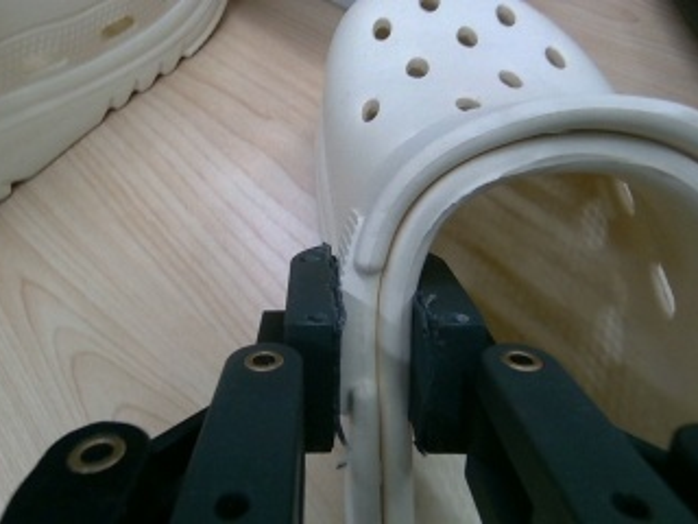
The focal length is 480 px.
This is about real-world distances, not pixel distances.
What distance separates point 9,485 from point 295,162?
0.531 ft

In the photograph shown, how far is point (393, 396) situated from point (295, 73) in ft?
0.64

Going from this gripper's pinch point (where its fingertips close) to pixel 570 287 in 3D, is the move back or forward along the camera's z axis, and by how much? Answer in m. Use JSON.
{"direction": "forward", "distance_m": 0.052}

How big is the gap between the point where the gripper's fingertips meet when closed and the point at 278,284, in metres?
0.08

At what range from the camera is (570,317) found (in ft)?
0.52

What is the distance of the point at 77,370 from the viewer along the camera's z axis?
0.571 ft

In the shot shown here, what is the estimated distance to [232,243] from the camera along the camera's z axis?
0.19m

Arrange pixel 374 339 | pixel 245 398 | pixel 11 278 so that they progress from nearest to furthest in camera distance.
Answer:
pixel 245 398
pixel 374 339
pixel 11 278

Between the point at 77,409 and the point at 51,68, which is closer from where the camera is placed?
the point at 77,409

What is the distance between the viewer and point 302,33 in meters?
0.25

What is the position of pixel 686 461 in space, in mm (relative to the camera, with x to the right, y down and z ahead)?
(38, 23, 56)

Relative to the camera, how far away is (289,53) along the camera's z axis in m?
0.24

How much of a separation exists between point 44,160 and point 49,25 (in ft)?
0.20

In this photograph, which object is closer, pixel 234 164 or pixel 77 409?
pixel 77 409

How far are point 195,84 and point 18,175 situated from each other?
9.5 cm

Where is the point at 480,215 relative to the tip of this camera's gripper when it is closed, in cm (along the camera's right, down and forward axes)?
(4.6, -2.4, 7.0)

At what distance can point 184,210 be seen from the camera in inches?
8.00

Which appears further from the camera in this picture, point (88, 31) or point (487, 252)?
point (88, 31)

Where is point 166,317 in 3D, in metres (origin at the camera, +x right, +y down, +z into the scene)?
(-0.071, 0.022, 0.181)

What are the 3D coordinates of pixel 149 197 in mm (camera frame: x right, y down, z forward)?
(-90, -29, 208)

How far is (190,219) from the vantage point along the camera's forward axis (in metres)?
0.20

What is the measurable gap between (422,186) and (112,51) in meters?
0.20

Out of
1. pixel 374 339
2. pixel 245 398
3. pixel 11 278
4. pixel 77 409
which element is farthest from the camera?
pixel 11 278

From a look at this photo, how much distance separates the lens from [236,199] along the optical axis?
204 millimetres

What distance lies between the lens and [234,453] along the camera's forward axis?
0.176 feet

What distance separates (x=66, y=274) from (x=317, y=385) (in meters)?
0.16

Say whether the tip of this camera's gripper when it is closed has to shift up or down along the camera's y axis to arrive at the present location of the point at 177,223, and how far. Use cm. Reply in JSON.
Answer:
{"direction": "up", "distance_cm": 2.3}
